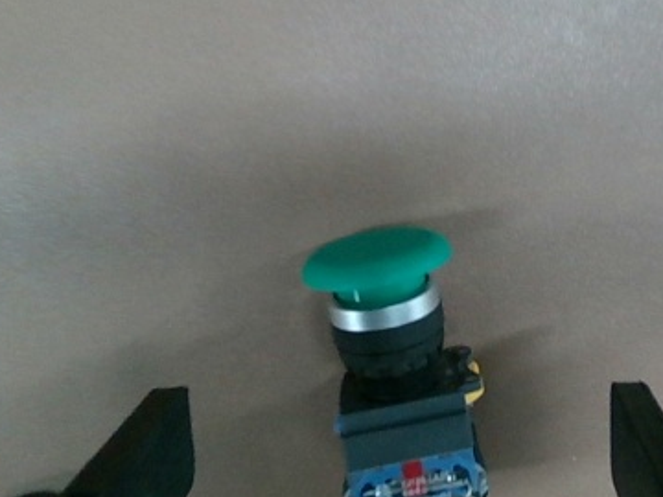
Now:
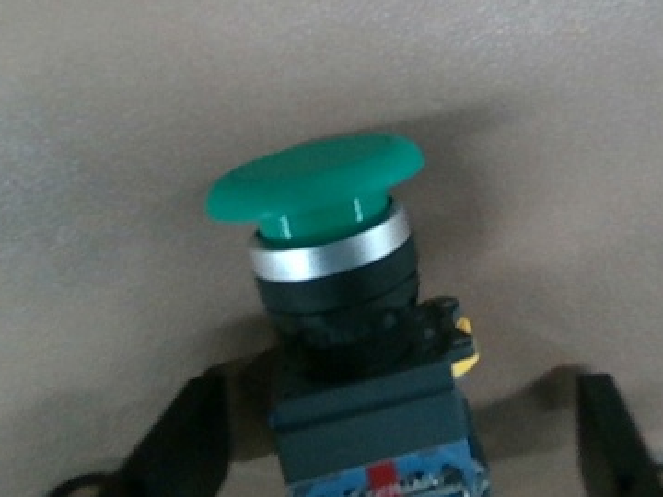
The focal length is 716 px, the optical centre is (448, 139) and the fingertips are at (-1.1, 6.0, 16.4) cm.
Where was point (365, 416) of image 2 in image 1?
[401, 428]
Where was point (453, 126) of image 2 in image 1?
[473, 222]
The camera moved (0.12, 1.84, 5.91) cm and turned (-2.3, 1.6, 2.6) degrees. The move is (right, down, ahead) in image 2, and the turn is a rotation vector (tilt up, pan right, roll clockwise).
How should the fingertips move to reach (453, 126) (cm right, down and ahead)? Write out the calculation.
Same point in image 1: (473, 222)
Lens distortion: small
Without the rotation = (473, 222) rotated by (2.3, -1.6, -2.6) degrees = (456, 192)
Disparity in y = 192 - 126 = 66 px
Pixels from centre = 192 - 139 = 53 px
Depth = (focal length * move down - pixels from centre * move ahead) / disparity = (716 * 1.84 - 53 * 5.91) / 66 = (1317.44 - 313.23) / 66 = 1004.21 / 66 = 15.2 cm
Right of the camera = (x - centre x) * depth / focal length = (453 - 448) * 15.2 / 716 = 0.1 cm
Down from the camera = (y - centre y) * depth / focal length = (126 - 139) * 15.2 / 716 = -0.3 cm
From the fingertips = (right, down, depth) - fingertips = (0.1, -0.3, 15.2) - (-1.1, 6.0, 16.4) = (1.2, -6.3, -1.2) cm
Would closing now pinch that exact spot? no
